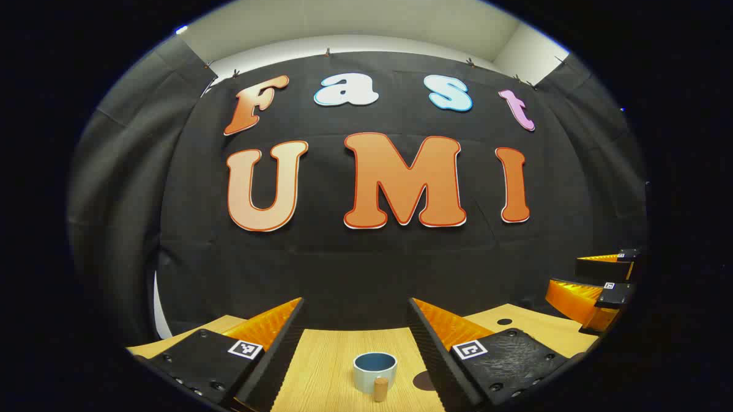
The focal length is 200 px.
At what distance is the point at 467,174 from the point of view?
572mm

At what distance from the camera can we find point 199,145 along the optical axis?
20.53 inches

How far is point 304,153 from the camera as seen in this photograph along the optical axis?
54.1cm

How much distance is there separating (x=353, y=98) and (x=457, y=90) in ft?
1.460

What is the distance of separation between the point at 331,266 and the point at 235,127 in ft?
2.096

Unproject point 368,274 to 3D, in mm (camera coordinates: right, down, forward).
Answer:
(6, 221, 524)

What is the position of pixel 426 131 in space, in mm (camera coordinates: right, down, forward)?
(197, -279, 578)

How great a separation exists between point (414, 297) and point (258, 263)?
493 mm

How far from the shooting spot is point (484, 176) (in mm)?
569

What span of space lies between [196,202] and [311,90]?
2.014 feet

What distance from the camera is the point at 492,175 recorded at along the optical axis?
1.855 feet

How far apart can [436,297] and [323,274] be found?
364 mm

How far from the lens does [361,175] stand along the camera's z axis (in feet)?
1.779

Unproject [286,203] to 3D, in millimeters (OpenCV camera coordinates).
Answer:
(-228, -11, 523)

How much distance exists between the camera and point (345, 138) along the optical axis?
0.554 metres

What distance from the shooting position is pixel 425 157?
22.06 inches

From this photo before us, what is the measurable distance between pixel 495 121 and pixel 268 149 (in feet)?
2.720

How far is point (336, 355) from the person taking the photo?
1.097 feet
